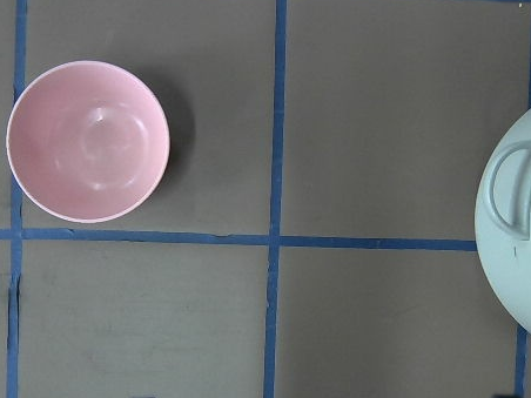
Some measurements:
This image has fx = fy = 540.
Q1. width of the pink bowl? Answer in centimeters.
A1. About 13.2 cm

